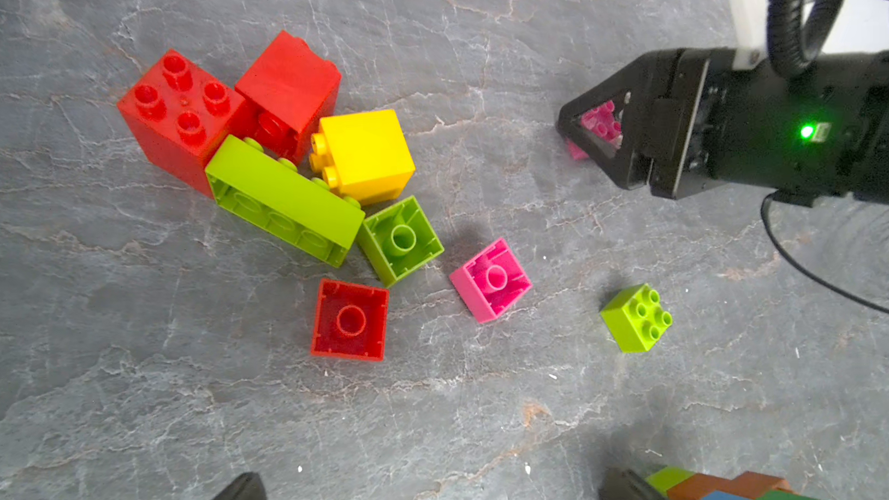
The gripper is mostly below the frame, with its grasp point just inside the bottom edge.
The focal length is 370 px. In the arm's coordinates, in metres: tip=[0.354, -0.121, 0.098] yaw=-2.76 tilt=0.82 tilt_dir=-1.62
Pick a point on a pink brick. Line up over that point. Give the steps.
Pink brick: at (489, 281)
Going straight down, the gripper lands at: (353, 445)
Error right in the picture ≈ 0.071 m
Error up in the picture ≈ 0.079 m
Picture right, in the arm's axes = (cos(yaw), sin(yaw)) = (cos(-2.76), sin(-2.76)) = (-0.928, -0.372)
Picture up, in the arm's axes = (-sin(yaw), cos(yaw)) = (0.372, -0.928)
Move = error right × picture right + error up × picture up = 0.071 × (-0.928, -0.372) + 0.079 × (0.372, -0.928) = (-0.037, -0.100) m
New position = tip + move = (0.354, -0.121) + (-0.037, -0.100) = (0.317, -0.221) m
Distance to move = √((-0.037)² + (-0.100)²) = 0.107 m
Lined up before moving (within 0.02 m)? 0.107 ≥ 0.02, so no
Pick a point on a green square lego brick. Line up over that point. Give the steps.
Green square lego brick: at (635, 316)
Going straight down, the gripper lands at: (353, 445)
Error right in the picture ≈ 0.172 m
Error up in the picture ≈ 0.066 m
Picture right, in the arm's axes = (cos(yaw), sin(yaw)) = (cos(-2.76), sin(-2.76)) = (-0.928, -0.372)
Picture up, in the arm's axes = (-sin(yaw), cos(yaw)) = (0.372, -0.928)
Move = error right × picture right + error up × picture up = 0.172 × (-0.928, -0.372) + 0.066 × (0.372, -0.928) = (-0.135, -0.125) m
New position = tip + move = (0.354, -0.121) + (-0.135, -0.125) = (0.219, -0.246) m
Distance to move = √((-0.135)² + (-0.125)²) = 0.184 m
Lined up before moving (within 0.02 m)? 0.184 ≥ 0.02, so no
